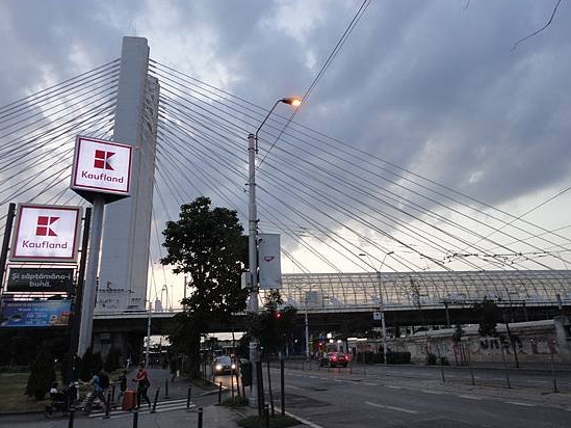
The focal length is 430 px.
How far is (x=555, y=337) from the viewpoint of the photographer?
35.9m

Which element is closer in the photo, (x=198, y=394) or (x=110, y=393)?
(x=110, y=393)

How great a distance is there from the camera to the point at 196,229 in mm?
36974

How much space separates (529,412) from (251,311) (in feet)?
31.4

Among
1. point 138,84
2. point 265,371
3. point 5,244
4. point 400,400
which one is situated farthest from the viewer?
point 265,371

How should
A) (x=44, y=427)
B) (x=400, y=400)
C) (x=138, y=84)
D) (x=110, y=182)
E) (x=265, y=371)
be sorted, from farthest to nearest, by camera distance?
(x=265, y=371) > (x=138, y=84) > (x=110, y=182) > (x=400, y=400) > (x=44, y=427)

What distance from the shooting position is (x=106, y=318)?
70.2 m

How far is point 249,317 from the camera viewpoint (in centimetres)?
1501

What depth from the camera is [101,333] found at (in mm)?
77496

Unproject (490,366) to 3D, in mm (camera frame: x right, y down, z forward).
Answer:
(20187, 15033, 41748)

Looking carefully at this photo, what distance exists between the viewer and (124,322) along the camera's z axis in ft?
244

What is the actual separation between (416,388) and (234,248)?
16309mm

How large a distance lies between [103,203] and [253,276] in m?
21.5

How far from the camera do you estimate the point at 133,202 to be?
215 feet

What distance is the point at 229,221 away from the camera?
1489 inches

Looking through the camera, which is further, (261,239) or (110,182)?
(110,182)

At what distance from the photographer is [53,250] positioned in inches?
1120

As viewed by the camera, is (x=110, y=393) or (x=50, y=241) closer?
(x=110, y=393)

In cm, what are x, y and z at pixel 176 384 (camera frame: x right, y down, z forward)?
(-916, 1436, 3576)

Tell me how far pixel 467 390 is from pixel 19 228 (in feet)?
93.4

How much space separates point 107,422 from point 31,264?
16.0 m

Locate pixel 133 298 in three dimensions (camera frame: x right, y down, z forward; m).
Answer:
(-25.65, 14.34, 72.35)

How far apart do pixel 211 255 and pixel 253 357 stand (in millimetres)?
21671
